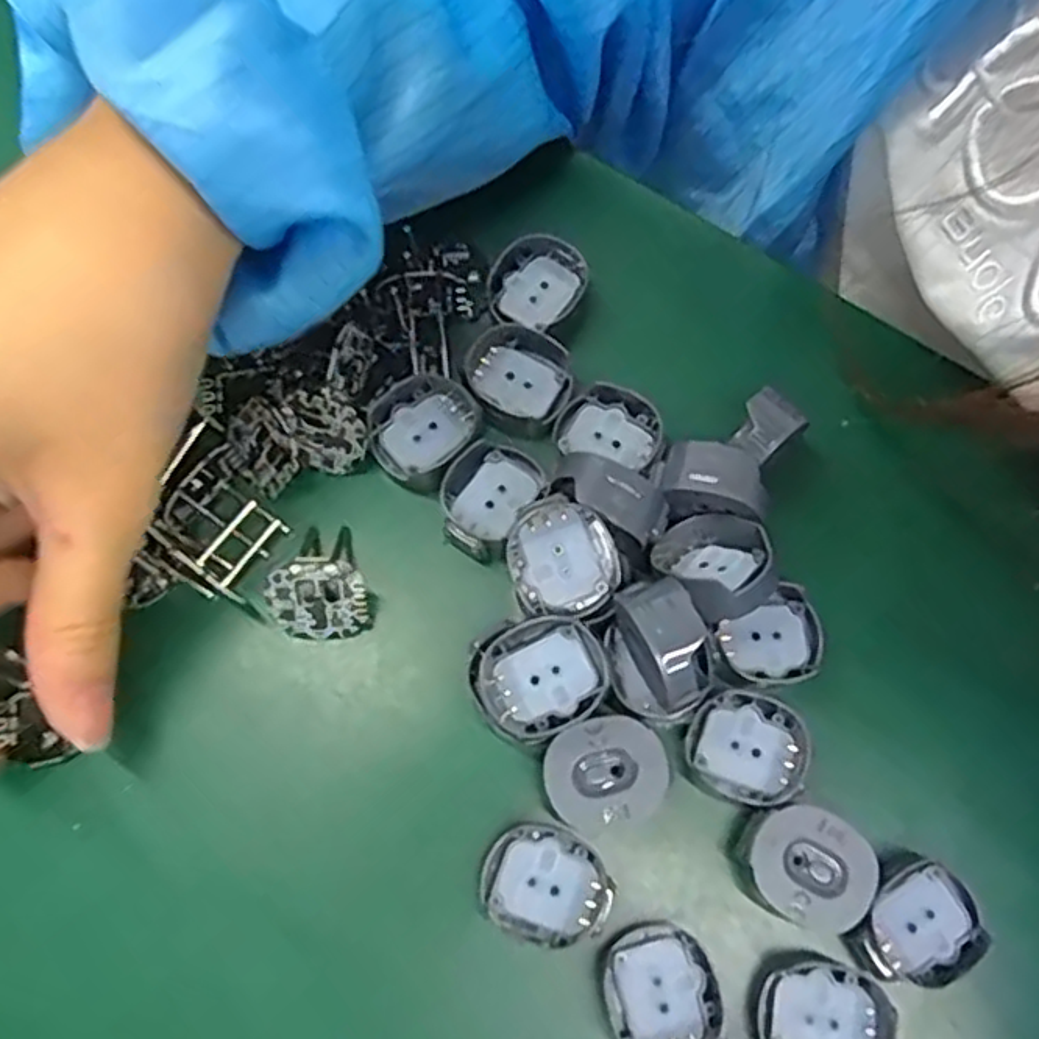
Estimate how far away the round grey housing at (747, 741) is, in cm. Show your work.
Opposite edges: (684, 749), (811, 749)
Actual span ≈ 3.0 cm
Apparent span = 811 - 684 = 127 px
Focal length ≈ 880 px
Depth = focal length · actual span / apparent span = 880 · 3.0 / 127 = 20.8 cm
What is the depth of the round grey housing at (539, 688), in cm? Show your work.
Opposite edges: (470, 680), (608, 680)
Actual span ≈ 3.2 cm
Apparent span = 608 - 470 = 138 px
Depth = focal length · actual span / apparent span = 880 · 3.2 / 138 = 20.4 cm
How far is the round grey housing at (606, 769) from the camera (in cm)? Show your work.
Opposite edges: (542, 776), (670, 776)
Actual span ≈ 3.0 cm
Apparent span = 670 - 542 = 128 px
Depth = focal length · actual span / apparent span = 880 · 3.0 / 128 = 20.6 cm
